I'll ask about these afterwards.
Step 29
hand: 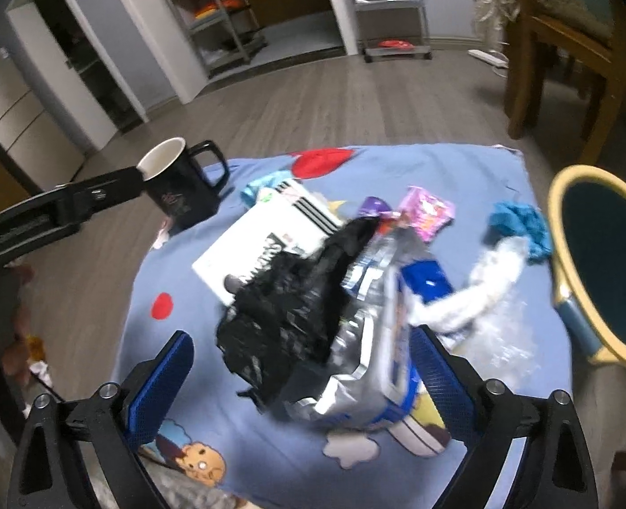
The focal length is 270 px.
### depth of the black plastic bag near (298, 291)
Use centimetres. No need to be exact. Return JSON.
{"value_cm": 15}

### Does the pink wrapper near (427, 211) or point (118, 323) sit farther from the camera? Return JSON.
{"value": "point (118, 323)"}

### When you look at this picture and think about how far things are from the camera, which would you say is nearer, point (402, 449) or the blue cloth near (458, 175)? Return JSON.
{"value": "point (402, 449)"}

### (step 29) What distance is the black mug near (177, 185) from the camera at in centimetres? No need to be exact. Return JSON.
{"value_cm": 30}

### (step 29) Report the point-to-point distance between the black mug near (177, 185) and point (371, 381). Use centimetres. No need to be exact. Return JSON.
{"value_cm": 30}

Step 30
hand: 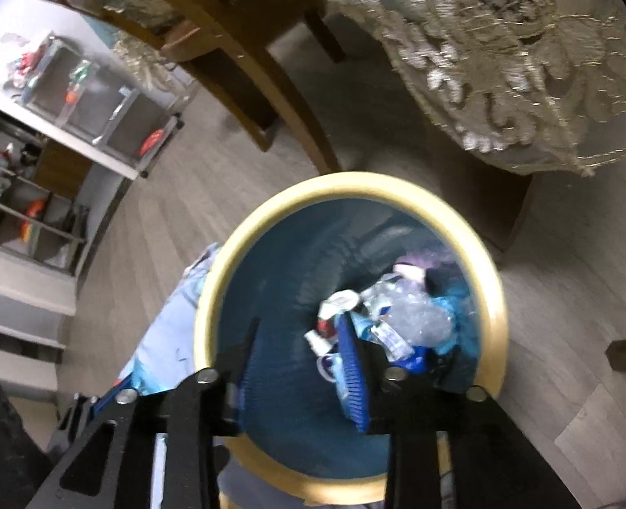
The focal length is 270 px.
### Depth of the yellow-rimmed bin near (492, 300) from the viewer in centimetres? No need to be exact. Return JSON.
{"value_cm": 13}

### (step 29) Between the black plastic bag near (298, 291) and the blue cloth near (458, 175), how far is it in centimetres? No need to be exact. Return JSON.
{"value_cm": 26}

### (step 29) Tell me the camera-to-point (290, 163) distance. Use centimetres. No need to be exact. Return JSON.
{"value_cm": 36}

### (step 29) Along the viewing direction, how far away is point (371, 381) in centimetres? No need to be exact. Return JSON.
{"value_cm": 14}

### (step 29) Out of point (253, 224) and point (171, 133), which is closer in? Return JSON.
{"value": "point (253, 224)"}

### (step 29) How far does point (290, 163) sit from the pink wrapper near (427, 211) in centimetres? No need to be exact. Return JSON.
{"value_cm": 19}

